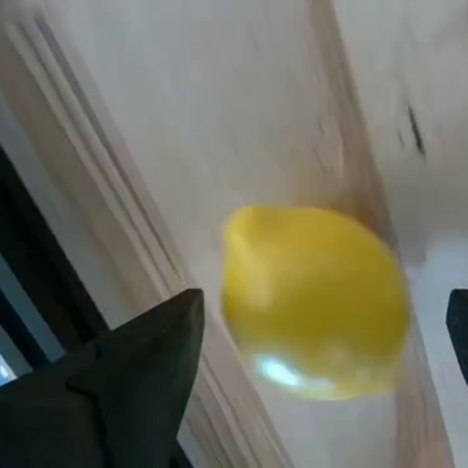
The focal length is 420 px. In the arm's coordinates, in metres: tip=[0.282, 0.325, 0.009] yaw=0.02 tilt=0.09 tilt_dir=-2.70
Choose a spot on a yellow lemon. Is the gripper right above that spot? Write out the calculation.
Yellow lemon: pixel (313, 299)
Going straight down, the gripper lands at: (336, 311)
Error right in the image ~ -0.006 m
Error up in the image ~ 0.009 m
Image right, in the arm's axes = (cos(yaw), sin(yaw)) = (cos(0.02), sin(0.02)) = (1.000, 0.020)
Image up, in the arm's axes = (-sin(yaw), cos(yaw)) = (-0.020, 1.000)
Move = error right * image right + error up * image up = -0.006 * (1.000, 0.020) + 0.009 * (-0.020, 1.000) = (-0.006, 0.009) m
Goal = tip + move = (0.282, 0.325) + (-0.006, 0.009) = (0.276, 0.334) m
Distance to move = sqrt((-0.006)**2 + 0.009**2) = 0.011 m
Lined up (within 0.02 m)? 0.011 < 0.02, so yes
